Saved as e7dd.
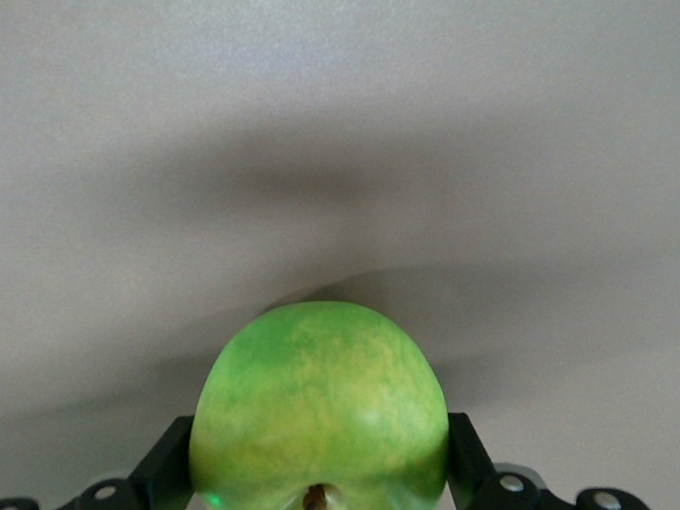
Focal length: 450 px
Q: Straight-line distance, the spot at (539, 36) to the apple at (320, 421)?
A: 13.3 cm
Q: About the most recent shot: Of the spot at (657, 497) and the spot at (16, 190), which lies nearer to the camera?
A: the spot at (16, 190)
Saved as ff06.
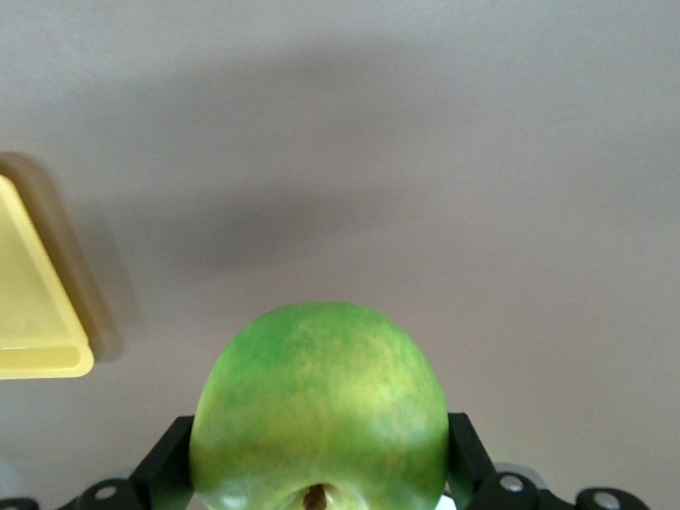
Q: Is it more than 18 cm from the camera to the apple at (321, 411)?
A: no
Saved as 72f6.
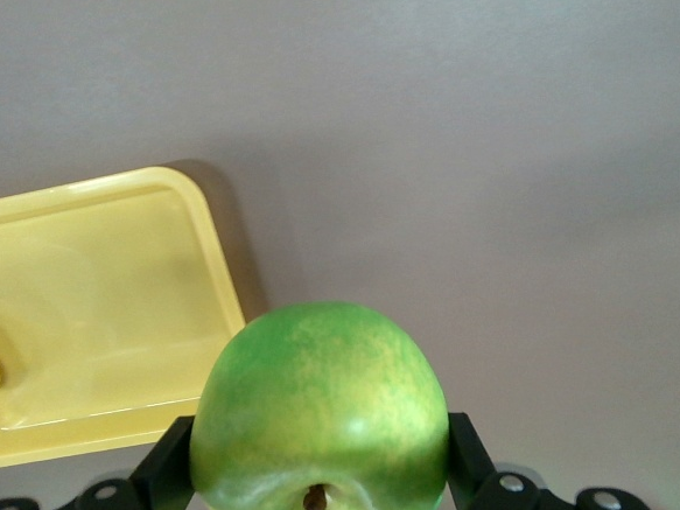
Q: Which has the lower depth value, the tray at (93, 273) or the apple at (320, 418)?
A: the apple
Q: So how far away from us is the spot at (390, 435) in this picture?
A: 11.6 cm
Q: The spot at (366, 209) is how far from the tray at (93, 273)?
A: 25.8 cm
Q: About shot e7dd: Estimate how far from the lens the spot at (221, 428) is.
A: 11.8 cm
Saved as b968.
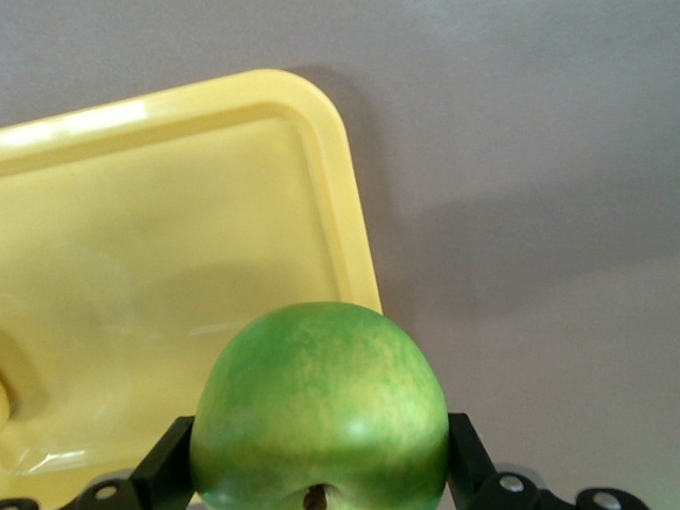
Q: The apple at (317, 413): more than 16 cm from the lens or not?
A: no
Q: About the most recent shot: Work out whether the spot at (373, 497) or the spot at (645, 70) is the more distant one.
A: the spot at (645, 70)
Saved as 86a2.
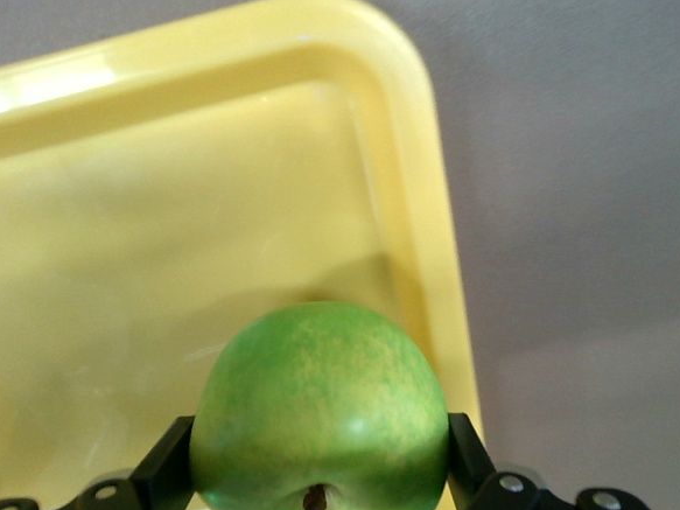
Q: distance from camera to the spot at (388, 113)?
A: 13.7 cm
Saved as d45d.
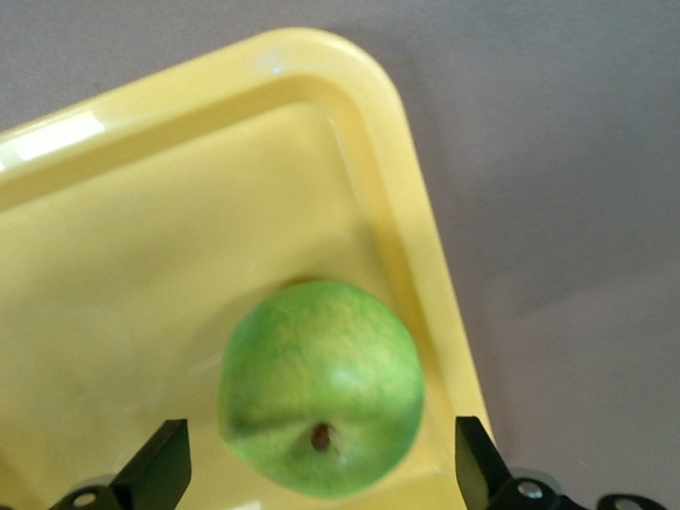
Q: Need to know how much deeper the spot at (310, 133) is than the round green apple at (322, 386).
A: 2.6 cm
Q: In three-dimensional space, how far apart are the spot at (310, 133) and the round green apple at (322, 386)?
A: 9.5 cm
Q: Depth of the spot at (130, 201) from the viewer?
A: 18.6 cm
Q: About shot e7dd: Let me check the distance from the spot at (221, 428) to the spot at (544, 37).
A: 15.1 cm
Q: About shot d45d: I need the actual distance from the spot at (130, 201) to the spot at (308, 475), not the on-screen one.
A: 12.8 cm
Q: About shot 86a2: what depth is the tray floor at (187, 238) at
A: 18.2 cm
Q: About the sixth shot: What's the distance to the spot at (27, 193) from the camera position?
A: 17.1 cm
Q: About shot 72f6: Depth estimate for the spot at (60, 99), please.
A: 36.7 cm
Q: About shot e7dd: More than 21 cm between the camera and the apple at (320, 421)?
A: no
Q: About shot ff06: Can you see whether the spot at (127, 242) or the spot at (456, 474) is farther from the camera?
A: the spot at (127, 242)
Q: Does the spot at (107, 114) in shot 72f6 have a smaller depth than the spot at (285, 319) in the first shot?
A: no
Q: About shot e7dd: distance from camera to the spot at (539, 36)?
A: 14.1 cm
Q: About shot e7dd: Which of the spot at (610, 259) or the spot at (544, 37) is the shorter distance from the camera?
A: the spot at (544, 37)
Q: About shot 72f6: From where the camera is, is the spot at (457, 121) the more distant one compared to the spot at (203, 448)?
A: yes
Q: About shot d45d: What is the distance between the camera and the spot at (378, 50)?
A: 17.2 cm
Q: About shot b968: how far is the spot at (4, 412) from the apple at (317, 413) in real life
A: 31.7 cm
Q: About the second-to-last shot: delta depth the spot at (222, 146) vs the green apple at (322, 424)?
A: 5.4 cm
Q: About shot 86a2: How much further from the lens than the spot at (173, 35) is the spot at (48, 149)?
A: 4.0 cm
